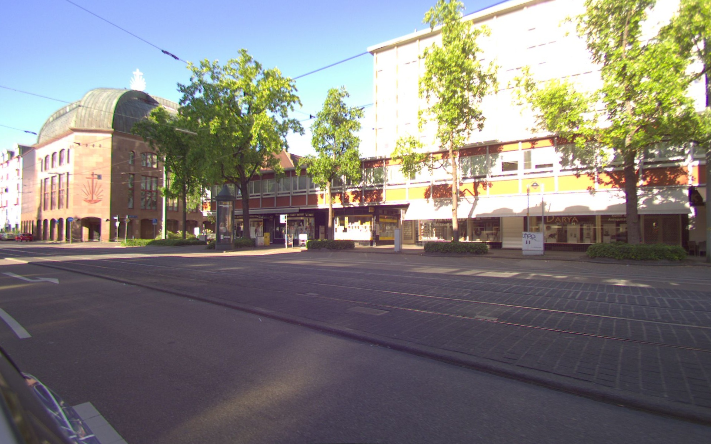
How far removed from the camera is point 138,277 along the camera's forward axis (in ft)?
35.4

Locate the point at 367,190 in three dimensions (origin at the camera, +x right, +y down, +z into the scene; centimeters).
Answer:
(161, -270, 3376)

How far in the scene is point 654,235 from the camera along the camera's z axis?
2341cm

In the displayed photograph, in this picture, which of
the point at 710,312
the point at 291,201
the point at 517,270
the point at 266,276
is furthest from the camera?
the point at 291,201

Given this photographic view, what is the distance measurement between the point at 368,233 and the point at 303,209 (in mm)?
8731

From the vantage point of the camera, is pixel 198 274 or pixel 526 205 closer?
pixel 198 274

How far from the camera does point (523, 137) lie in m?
25.8

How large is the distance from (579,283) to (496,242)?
1990 centimetres

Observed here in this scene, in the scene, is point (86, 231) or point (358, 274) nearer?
point (358, 274)

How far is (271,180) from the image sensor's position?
4085cm

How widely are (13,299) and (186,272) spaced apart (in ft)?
16.1

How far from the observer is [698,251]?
21.4 meters

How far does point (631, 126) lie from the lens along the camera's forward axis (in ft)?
56.1

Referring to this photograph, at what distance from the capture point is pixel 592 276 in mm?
12862

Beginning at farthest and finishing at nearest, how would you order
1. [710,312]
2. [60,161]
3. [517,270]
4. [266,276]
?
1. [60,161]
2. [517,270]
3. [266,276]
4. [710,312]

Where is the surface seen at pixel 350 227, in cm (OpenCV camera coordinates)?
(8, 70, 3712)

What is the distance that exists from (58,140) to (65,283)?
6316cm

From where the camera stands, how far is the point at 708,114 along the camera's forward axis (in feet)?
51.6

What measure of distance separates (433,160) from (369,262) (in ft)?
33.1

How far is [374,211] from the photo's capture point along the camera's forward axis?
35540 mm

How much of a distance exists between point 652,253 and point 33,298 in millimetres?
23260

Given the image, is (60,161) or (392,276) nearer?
(392,276)

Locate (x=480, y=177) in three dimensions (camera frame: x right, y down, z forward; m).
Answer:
(11.43, -3.73, 32.47)
